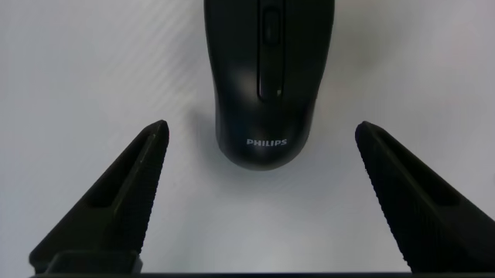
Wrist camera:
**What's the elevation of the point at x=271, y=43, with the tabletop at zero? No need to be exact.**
32 millimetres

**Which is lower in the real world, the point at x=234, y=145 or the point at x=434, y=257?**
the point at x=234, y=145

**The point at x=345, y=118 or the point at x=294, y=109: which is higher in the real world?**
the point at x=294, y=109

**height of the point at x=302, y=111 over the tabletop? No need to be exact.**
31 millimetres

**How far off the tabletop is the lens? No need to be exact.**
147 millimetres

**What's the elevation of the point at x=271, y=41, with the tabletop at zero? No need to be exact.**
31 millimetres

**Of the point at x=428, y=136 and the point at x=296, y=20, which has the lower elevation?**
the point at x=428, y=136

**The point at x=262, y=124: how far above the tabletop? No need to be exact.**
34 millimetres

